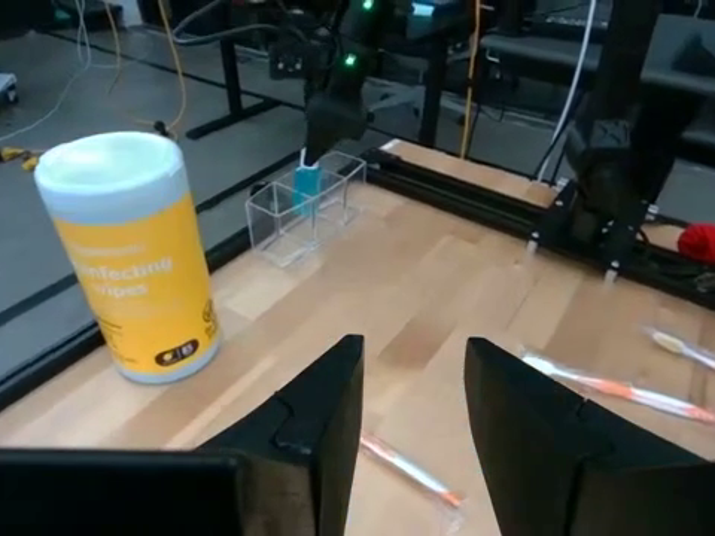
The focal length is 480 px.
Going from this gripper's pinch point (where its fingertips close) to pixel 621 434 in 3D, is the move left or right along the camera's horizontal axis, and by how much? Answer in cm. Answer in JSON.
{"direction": "right", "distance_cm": 2.3}

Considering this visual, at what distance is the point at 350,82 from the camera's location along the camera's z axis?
20.88 inches

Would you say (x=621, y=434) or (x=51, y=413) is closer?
(x=621, y=434)

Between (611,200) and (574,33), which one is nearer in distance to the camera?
(611,200)

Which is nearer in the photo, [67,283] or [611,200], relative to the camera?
[611,200]

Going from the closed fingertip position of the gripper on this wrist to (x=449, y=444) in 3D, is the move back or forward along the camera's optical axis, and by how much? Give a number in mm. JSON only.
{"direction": "forward", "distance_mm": 318}

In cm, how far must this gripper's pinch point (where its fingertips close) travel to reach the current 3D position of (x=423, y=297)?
48.2

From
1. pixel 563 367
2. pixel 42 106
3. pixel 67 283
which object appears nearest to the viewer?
pixel 563 367

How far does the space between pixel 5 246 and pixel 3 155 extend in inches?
34.87

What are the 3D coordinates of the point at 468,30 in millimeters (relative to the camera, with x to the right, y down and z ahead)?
(531, -1136, 2293)

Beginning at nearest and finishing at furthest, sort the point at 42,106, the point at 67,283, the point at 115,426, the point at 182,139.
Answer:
the point at 115,426 < the point at 67,283 < the point at 182,139 < the point at 42,106

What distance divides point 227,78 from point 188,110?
0.416m

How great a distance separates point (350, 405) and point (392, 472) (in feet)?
1.176

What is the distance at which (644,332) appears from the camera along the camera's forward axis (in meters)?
0.547

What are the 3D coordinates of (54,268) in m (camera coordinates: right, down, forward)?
(-1.199, 0.003, 1.921)

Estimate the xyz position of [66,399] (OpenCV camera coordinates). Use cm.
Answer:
(-27.3, 12.4, 45.4)

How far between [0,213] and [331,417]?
2.690 metres

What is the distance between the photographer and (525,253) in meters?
0.664

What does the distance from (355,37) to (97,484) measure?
544 millimetres

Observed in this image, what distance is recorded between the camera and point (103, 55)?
13.324 ft

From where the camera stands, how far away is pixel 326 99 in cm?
51.4

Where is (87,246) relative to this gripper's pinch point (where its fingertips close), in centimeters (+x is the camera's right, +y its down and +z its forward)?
(-21.7, -3.6, 25.9)

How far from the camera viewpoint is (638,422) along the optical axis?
451 mm

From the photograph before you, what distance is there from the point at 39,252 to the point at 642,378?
2204mm

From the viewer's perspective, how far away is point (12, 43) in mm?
4182

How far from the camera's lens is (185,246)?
16.09 inches

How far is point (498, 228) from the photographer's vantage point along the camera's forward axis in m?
0.705
